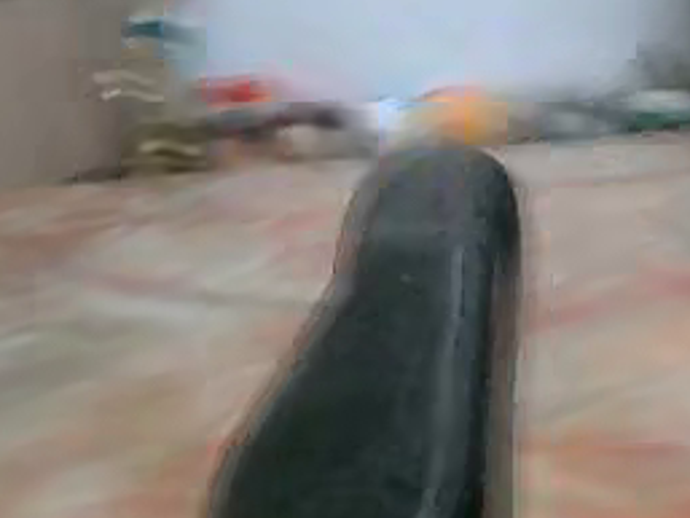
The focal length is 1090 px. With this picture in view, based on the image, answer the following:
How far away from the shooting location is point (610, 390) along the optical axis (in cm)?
46.0

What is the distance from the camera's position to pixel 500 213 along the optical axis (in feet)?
0.273

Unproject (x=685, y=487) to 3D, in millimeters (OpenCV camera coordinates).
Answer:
(121, 83, 375)

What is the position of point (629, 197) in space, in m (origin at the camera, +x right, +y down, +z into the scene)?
(0.209, -0.045, 0.777)

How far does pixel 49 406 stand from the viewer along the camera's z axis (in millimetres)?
534

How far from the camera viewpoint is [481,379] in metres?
0.065

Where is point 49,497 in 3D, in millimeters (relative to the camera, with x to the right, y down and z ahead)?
(-111, 92, 447)

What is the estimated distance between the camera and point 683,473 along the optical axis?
0.386 m

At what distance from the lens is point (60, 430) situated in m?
0.506

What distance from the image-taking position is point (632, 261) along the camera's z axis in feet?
2.048

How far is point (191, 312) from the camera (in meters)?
0.649

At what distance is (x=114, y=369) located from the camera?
0.567m
